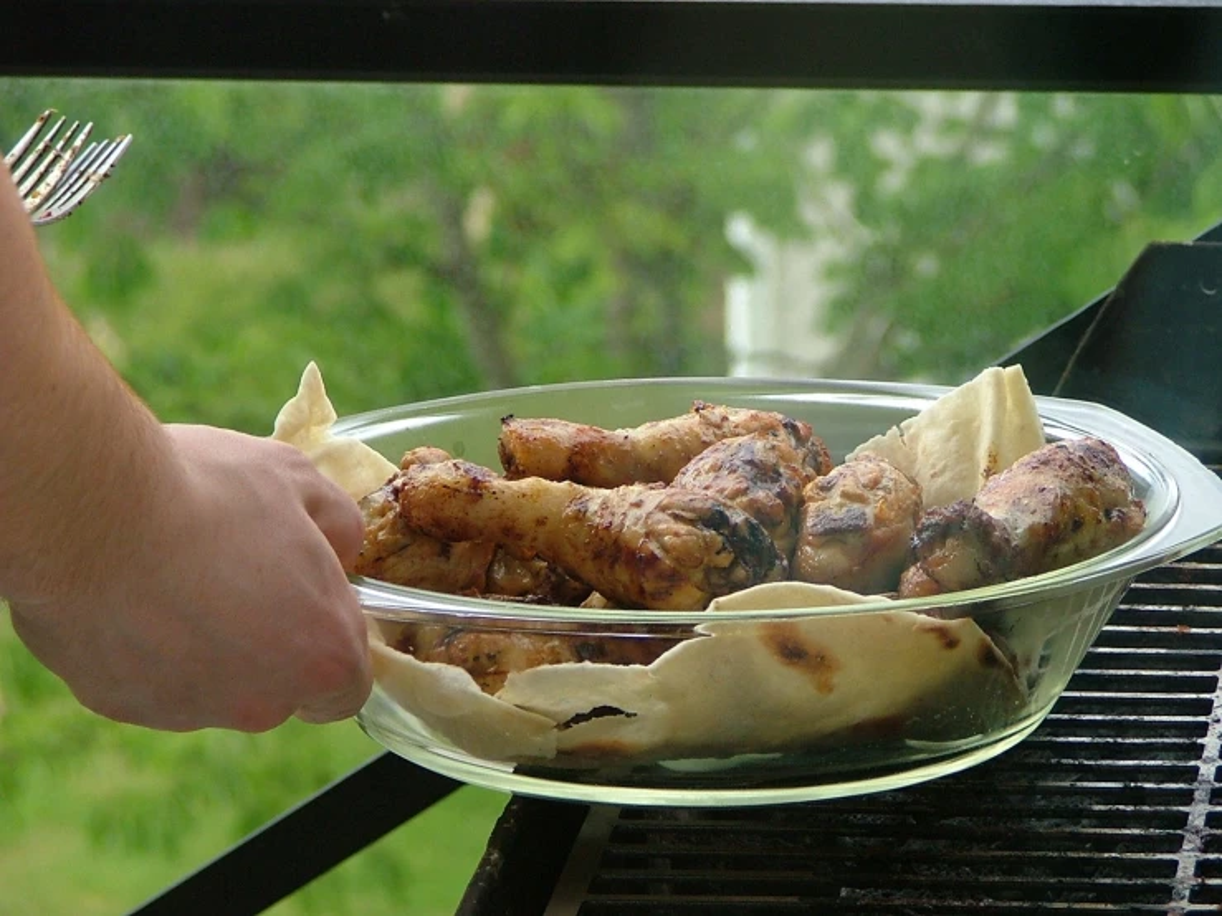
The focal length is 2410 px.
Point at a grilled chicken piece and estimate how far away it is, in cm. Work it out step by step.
Pixel: (601, 533)
Endpoints: (399, 490), (786, 569)
Size in pixels = sqrt((786 - 399)^2 + (569 - 490)^2) = 395 px
Physical size: about 12.0 cm
Distance = focal length * physical size / size in pixels = 2410 * 12.0 / 395 = 73.2 cm
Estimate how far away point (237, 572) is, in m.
0.676
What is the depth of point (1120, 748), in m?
0.809
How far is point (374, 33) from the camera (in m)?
0.973
